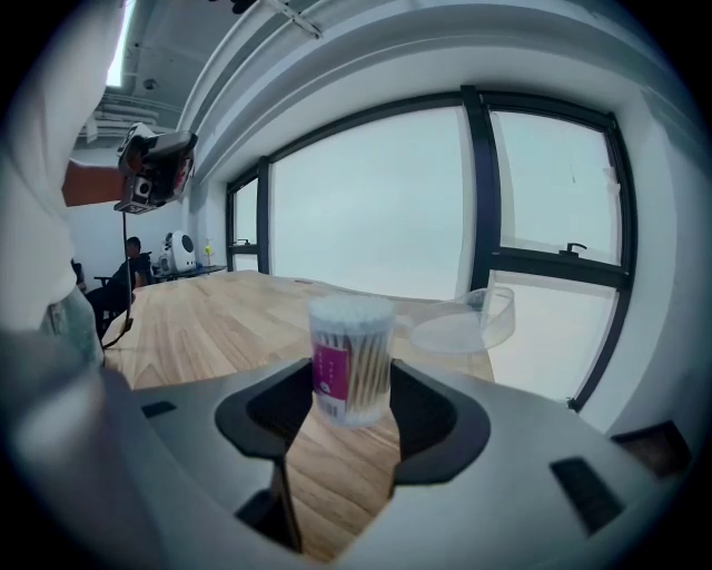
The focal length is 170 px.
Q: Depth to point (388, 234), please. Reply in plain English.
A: Roughly 91.9 cm from the viewpoint.
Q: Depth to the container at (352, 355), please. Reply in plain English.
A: Roughly 7.8 cm from the viewpoint.
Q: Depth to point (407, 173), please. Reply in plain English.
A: Roughly 80.2 cm from the viewpoint.
